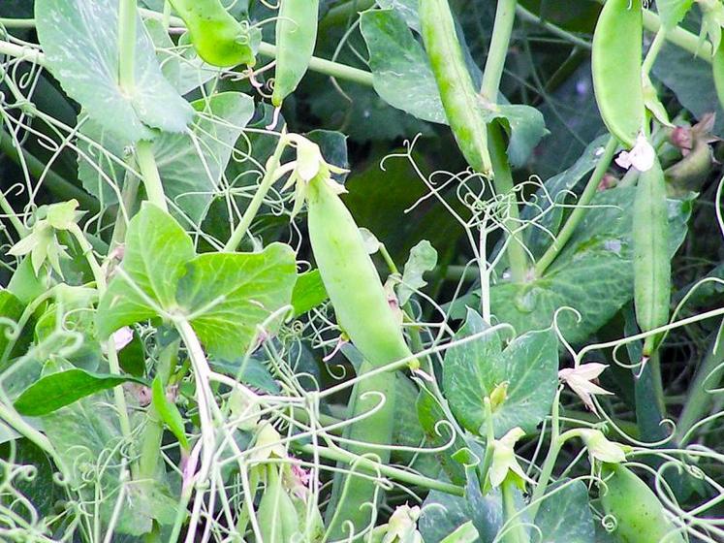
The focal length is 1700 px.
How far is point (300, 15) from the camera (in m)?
0.524
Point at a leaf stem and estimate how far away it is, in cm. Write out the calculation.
Location: (578, 209)
Opposite edges: (539, 276), (616, 141)
Apparent size = sqrt((616 - 539)^2 + (276 - 141)^2) = 155 px
Real size ≈ 5.7 cm
Distance from the camera = focal length * real size / apparent size = 1700 * 5.7 / 155 = 62.5 cm
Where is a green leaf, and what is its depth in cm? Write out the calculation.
Location: (173, 156)
Opposite edges: (83, 181), (248, 121)
Apparent size = sqrt((248 - 83)^2 + (181 - 121)^2) = 176 px
Real size ≈ 5.9 cm
Distance from the camera = focal length * real size / apparent size = 1700 * 5.9 / 176 = 57.0 cm
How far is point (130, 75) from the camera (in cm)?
51.2
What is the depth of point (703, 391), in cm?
63.2
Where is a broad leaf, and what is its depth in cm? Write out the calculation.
Location: (145, 271)
Opposite edges: (107, 336), (172, 218)
Apparent size = sqrt((172 - 107)^2 + (336 - 218)^2) = 135 px
Real size ≈ 3.7 cm
Distance from the camera = focal length * real size / apparent size = 1700 * 3.7 / 135 = 46.6 cm
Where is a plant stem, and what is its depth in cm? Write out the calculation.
Location: (382, 469)
Opposite edges: (291, 444), (463, 493)
Apparent size = sqrt((463 - 291)^2 + (493 - 444)^2) = 179 px
Real size ≈ 5.2 cm
Distance from the camera = focal length * real size / apparent size = 1700 * 5.2 / 179 = 49.4 cm
